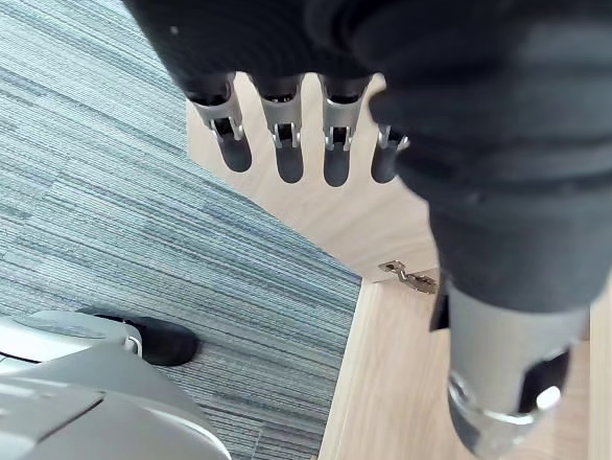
Compare the point at (x=252, y=288) with the point at (x=132, y=426): which one is closer to the camera? Answer in a sentence.
The nearer to the camera, of the point at (x=252, y=288) and the point at (x=132, y=426), is the point at (x=132, y=426).

How far back from the lens is the point at (x=338, y=255)? Answer in a sentence.
From the lens, the point at (x=338, y=255) is about 0.615 meters away.

In this picture, how far from the camera is the point at (x=159, y=455)? Answer in a sentence.
The camera is separated from the point at (x=159, y=455) by 0.146 meters.

Which is at a greater distance from the camera, the point at (x=392, y=237) or the point at (x=282, y=455)? Answer in a sentence.
From the camera's viewpoint, the farther of the point at (x=392, y=237) and the point at (x=282, y=455) is the point at (x=282, y=455).

